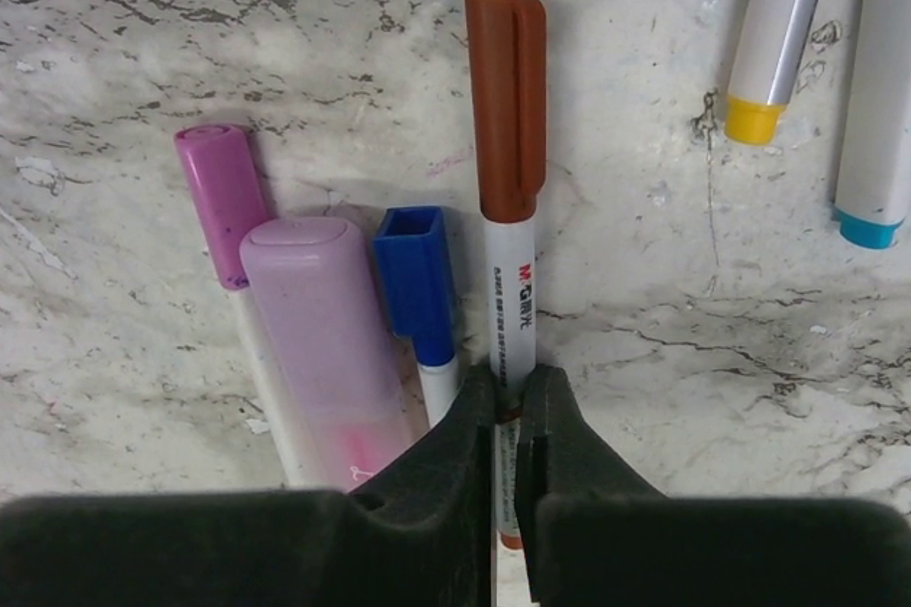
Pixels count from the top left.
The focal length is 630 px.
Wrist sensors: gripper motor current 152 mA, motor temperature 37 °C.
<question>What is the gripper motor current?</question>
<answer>152 mA</answer>
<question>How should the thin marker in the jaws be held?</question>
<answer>Grip it gently but firmly around the barrel so it doesn't twist or slip.</answer>
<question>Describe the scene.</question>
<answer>A gripper with dark jaws is over a white, marble-patterned surface, with a brown-capped marker between its fingertips. Several other pens and markers lie around it, with pink, lilac and blue caps to the left and yellow and teal ends to the upper right.</answer>
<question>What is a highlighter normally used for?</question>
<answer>Marking important text</answer>
<question>how long is the blue cap seen at (417, 275) actually, not in the image
I need it in inches. Digits only.</question>
<answer>1.3</answer>
